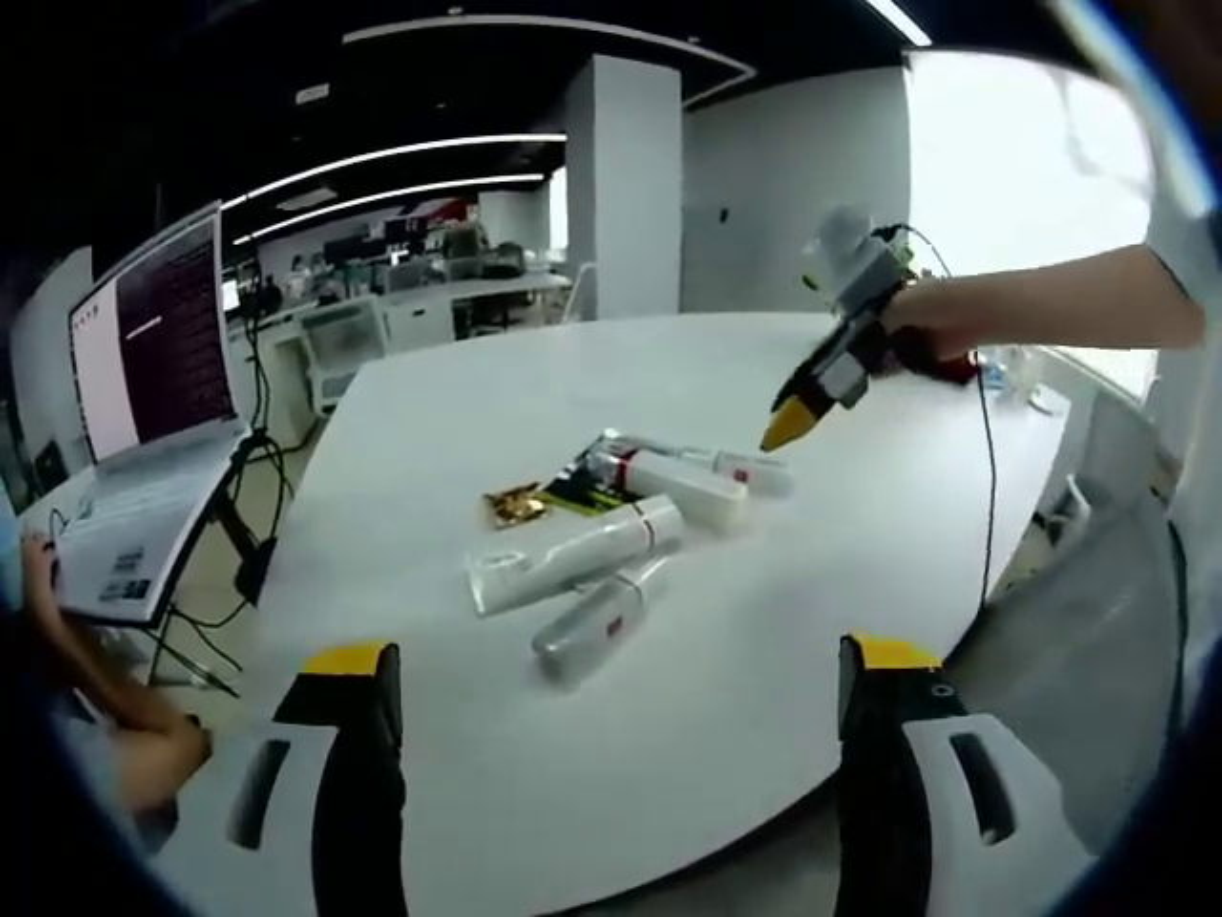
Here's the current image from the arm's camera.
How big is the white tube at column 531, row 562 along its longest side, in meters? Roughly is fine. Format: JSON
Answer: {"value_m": 0.19}
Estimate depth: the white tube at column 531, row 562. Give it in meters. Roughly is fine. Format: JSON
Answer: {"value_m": 0.33}
